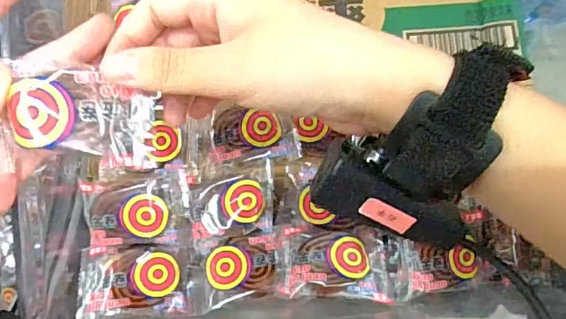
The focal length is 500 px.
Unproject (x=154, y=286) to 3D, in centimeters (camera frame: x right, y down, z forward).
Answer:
(-7.5, 7.4, 29.1)

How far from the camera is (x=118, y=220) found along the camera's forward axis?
11.63 inches

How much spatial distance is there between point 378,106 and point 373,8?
7.14 inches

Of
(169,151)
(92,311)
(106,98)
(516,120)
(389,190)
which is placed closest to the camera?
(516,120)

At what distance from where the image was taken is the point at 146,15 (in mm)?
214

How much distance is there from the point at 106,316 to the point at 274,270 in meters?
0.099

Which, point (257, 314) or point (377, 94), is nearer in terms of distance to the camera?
point (377, 94)

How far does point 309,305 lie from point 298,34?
7.19 inches

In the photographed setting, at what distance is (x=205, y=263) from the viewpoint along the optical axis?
303mm

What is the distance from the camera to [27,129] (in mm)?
190

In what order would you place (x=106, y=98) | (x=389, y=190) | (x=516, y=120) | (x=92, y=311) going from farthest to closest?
(x=92, y=311) → (x=389, y=190) → (x=106, y=98) → (x=516, y=120)

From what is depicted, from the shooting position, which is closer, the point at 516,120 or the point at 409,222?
the point at 516,120

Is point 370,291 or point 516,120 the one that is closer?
point 516,120

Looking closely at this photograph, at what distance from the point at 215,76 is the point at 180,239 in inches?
5.89

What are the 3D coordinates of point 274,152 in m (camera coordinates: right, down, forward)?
(-0.005, -0.004, 0.307)

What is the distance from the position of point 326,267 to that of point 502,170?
132 millimetres

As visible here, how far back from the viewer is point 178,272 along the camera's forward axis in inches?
11.75

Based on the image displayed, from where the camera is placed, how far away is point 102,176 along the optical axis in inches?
12.48

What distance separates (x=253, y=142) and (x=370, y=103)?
5.30 inches

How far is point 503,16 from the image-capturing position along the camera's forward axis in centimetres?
33.6

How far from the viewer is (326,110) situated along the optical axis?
0.190 metres

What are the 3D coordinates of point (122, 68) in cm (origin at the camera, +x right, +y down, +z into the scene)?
(-6.2, -3.5, 19.2)

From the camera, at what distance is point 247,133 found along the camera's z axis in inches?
12.18
